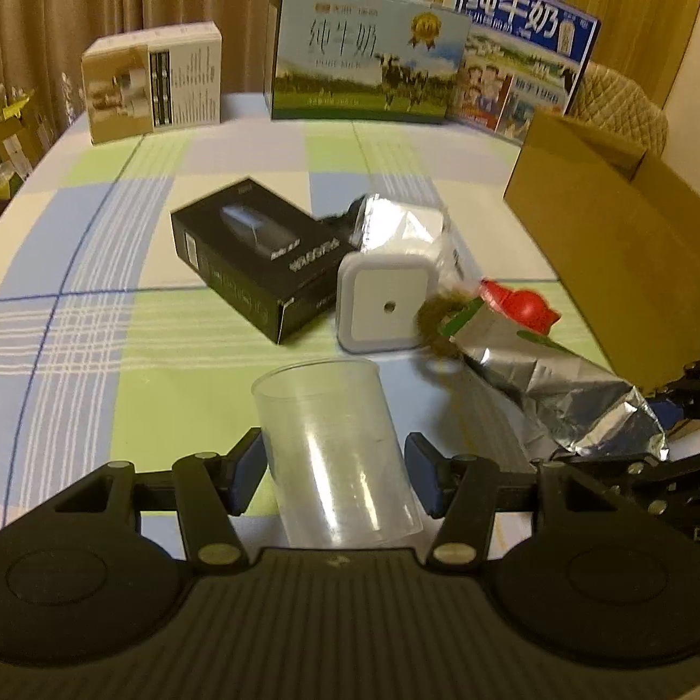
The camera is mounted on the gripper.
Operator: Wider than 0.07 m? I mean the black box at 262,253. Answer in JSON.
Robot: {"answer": true}
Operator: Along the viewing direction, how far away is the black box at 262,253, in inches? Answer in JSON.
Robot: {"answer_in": 10.3}
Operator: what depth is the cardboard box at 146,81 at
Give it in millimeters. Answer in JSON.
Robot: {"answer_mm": 380}
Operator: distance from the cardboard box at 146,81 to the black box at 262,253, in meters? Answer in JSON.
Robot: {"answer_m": 0.345}
